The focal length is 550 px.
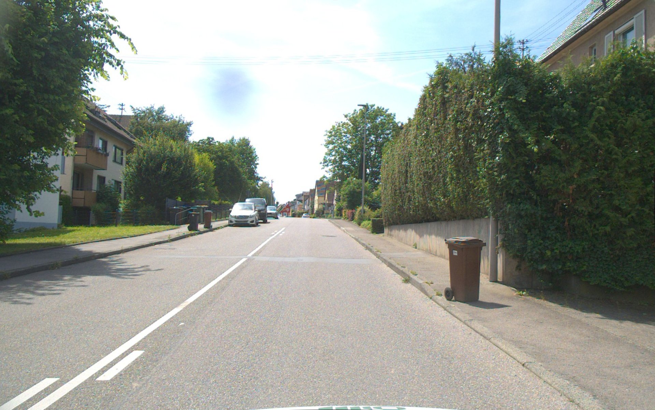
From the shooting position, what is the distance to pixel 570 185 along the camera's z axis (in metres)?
8.97

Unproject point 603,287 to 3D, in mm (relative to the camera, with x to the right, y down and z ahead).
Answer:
(4741, 1420, 9629)

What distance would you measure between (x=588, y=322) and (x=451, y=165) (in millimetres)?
5729

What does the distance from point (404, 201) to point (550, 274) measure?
1020cm

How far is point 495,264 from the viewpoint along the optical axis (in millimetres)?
10233

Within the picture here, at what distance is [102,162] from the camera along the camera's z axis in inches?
1518

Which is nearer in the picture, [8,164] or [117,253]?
[8,164]

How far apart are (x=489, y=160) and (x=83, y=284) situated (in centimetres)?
769

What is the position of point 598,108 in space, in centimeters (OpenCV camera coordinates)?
(449, -150, 933)

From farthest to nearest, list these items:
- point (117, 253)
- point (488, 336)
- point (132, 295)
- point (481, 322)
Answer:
point (117, 253) → point (132, 295) → point (481, 322) → point (488, 336)

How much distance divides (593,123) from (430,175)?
579 centimetres

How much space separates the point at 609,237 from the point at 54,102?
13.6m

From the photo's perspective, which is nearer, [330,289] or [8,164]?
[330,289]

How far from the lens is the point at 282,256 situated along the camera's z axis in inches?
639

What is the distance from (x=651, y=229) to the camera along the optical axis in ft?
30.9

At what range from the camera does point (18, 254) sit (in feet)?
45.0

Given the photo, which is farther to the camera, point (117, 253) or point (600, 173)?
point (117, 253)

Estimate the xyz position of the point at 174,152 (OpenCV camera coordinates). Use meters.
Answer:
(-10.81, -3.19, 37.67)

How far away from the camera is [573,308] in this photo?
26.4ft

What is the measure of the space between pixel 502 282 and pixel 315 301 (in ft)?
11.8

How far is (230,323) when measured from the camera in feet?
22.9

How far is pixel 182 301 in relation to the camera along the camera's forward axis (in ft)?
28.0

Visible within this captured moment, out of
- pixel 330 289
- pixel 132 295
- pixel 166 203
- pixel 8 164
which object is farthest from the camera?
pixel 166 203
